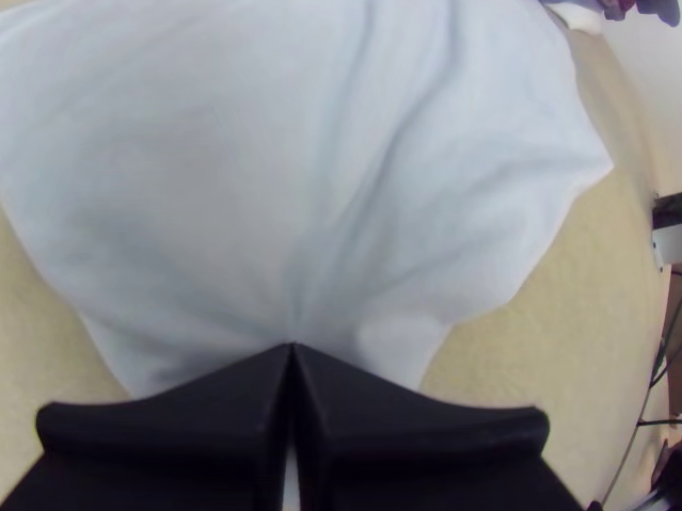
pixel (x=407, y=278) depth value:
13.8 centimeters.
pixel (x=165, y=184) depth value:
10.8 centimeters.
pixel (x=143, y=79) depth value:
10.8 centimeters.
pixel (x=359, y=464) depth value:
3.8 centimeters.
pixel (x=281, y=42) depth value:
13.1 centimeters.
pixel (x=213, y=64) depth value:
12.0 centimeters.
